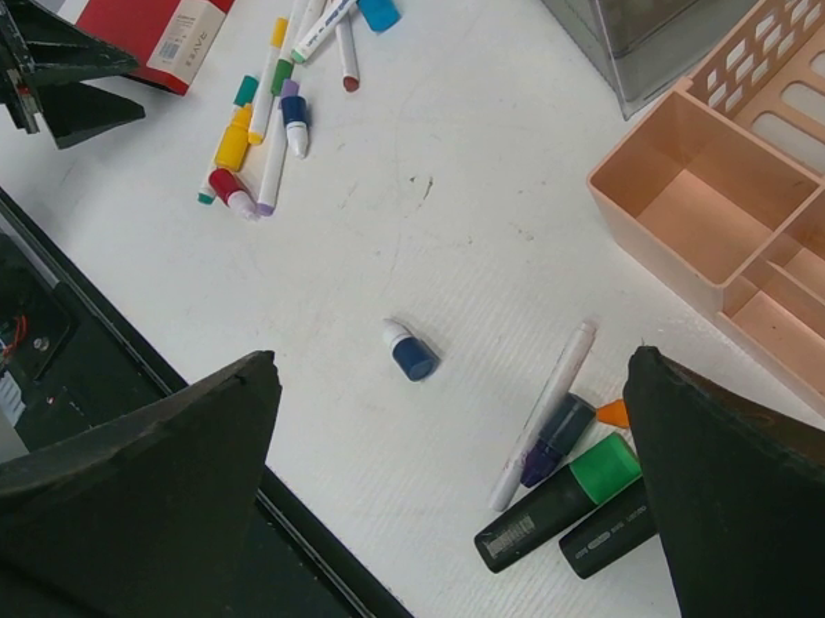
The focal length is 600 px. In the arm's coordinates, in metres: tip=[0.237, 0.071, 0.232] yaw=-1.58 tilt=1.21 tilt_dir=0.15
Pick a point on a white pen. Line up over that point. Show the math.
White pen: at (574, 352)
Spot straight below the gripper: (603, 422)
Gap right in the picture ~ -0.015 m
Gap up in the picture ~ 0.042 m
Picture right, in the arm's axes = (cos(yaw), sin(yaw)) = (cos(-1.58), sin(-1.58)) = (-0.009, -1.000)
Picture up, in the arm's axes = (-sin(yaw), cos(yaw)) = (1.000, -0.009)
Move = gap right * picture right + gap up * picture up = -0.015 * (-0.009, -1.000) + 0.042 * (1.000, -0.009) = (0.042, 0.015) m
New position = tip + move = (0.237, 0.071) + (0.042, 0.015) = (0.279, 0.086) m
Length of the move = sqrt(0.042**2 + 0.015**2) = 0.045 m
Lined up before the move (within 0.02 m)? 0.045 >= 0.02, so no
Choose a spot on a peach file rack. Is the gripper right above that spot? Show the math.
Peach file rack: at (814, 189)
Spot straight below the gripper: (603, 422)
Gap right in the picture ~ 0.110 m
Gap up in the picture ~ 0.090 m
Picture right, in the arm's axes = (cos(yaw), sin(yaw)) = (cos(-1.58), sin(-1.58)) = (-0.009, -1.000)
Picture up, in the arm's axes = (-sin(yaw), cos(yaw)) = (1.000, -0.009)
Move = gap right * picture right + gap up * picture up = 0.110 * (-0.009, -1.000) + 0.090 * (1.000, -0.009) = (0.089, -0.111) m
New position = tip + move = (0.237, 0.071) + (0.089, -0.111) = (0.326, -0.040) m
Length of the move = sqrt(0.089**2 + (-0.111)**2) = 0.142 m
Lined up (within 0.02 m)? 0.142 >= 0.02, so no
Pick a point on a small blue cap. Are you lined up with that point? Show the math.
Small blue cap: at (380, 11)
Spot straight below the gripper: (603, 422)
Gap right in the picture ~ -0.152 m
Gap up in the picture ~ 0.330 m
Picture right, in the arm's axes = (cos(yaw), sin(yaw)) = (cos(-1.58), sin(-1.58)) = (-0.009, -1.000)
Picture up, in the arm's axes = (-sin(yaw), cos(yaw)) = (1.000, -0.009)
Move = gap right * picture right + gap up * picture up = -0.152 * (-0.009, -1.000) + 0.330 * (1.000, -0.009) = (0.331, 0.149) m
New position = tip + move = (0.237, 0.071) + (0.331, 0.149) = (0.568, 0.220) m
Length of the move = sqrt(0.331**2 + 0.149**2) = 0.363 m
Lined up (within 0.02 m)? 0.363 >= 0.02, so no
